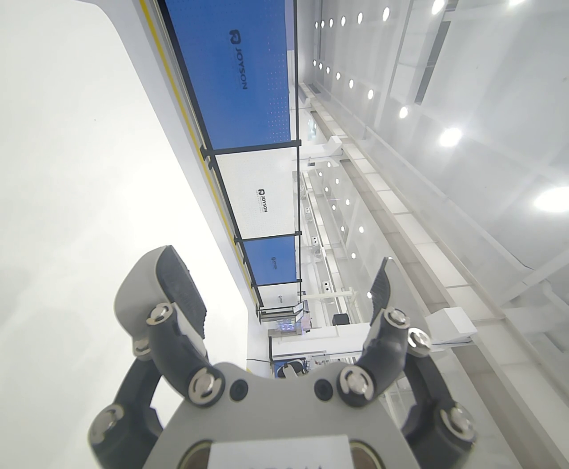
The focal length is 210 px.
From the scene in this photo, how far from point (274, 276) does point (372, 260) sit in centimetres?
259.6

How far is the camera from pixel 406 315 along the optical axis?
86 millimetres

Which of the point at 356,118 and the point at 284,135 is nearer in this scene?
the point at 284,135

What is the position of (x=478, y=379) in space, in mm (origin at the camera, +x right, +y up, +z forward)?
(2668, -1775, 2608)

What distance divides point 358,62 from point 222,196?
13.935 ft

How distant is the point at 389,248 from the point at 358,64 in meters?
3.849

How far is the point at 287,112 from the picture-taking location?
1.883 meters

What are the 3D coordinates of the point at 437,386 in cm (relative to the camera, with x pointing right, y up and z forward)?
(5.5, -4.9, 7.0)

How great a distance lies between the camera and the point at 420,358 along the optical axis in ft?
0.257

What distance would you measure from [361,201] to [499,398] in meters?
4.011

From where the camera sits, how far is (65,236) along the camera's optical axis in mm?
195

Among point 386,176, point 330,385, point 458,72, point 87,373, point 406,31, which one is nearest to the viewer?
point 330,385

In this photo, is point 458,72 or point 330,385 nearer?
point 330,385

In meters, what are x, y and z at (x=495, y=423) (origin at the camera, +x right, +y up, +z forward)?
(2.707, -2.215, 2.335)

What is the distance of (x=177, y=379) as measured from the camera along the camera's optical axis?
0.217ft

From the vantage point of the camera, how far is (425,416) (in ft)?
0.214

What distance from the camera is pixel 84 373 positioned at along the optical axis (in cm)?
19.9

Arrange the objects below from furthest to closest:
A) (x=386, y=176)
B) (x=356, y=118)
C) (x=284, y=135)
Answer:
(x=356, y=118)
(x=386, y=176)
(x=284, y=135)

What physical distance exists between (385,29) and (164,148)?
187.03 inches

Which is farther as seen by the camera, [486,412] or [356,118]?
[356,118]

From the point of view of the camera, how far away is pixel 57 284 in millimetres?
184

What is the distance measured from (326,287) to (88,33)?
5.329 m

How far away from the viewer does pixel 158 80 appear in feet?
4.866
